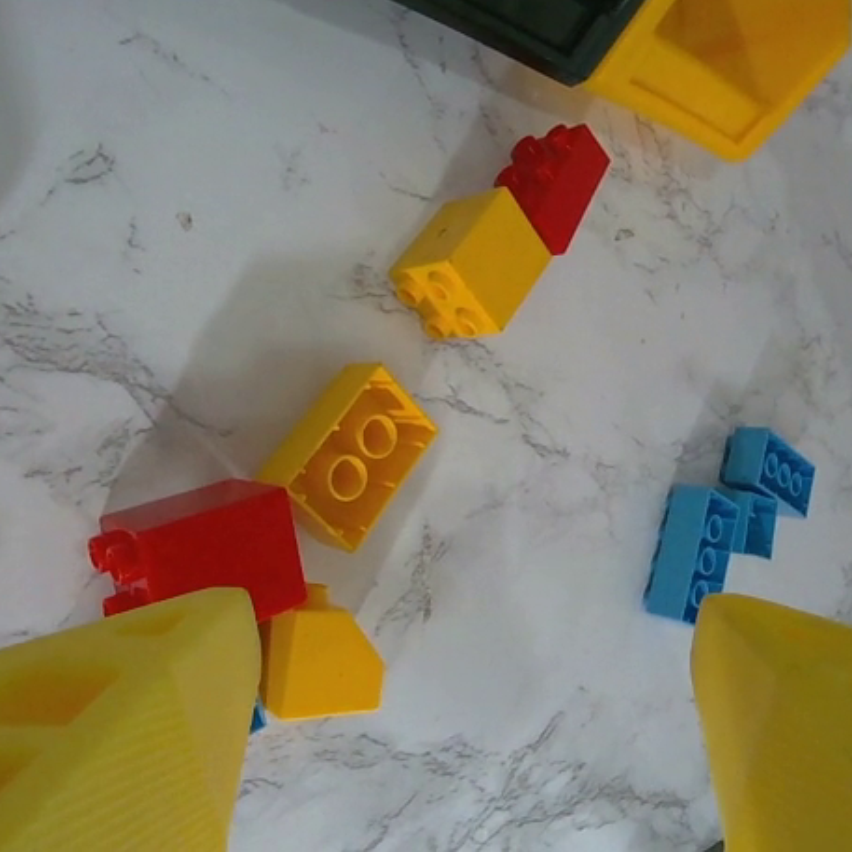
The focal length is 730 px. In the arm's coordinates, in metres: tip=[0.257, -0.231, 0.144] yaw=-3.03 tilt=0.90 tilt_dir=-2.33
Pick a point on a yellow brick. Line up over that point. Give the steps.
Yellow brick: at (478, 260)
Going straight down, the gripper lands at: (172, 530)
Error right in the picture ~ 0.094 m
Error up in the picture ~ 0.077 m
Picture right, in the arm's axes = (cos(yaw), sin(yaw)) = (cos(-3.03), sin(-3.03)) = (-0.994, -0.111)
Picture up, in the arm's axes = (-sin(yaw), cos(yaw)) = (0.111, -0.994)
Move = error right * picture right + error up * picture up = 0.094 * (-0.994, -0.111) + 0.077 * (0.111, -0.994) = (-0.085, -0.087) m
Goal = tip + move = (0.257, -0.231) + (-0.085, -0.087) = (0.172, -0.318) m
Distance to move = sqrt((-0.085)**2 + (-0.087)**2) = 0.122 m
Lined up to begin with (within 0.02 m)? 0.122 >= 0.02, so no
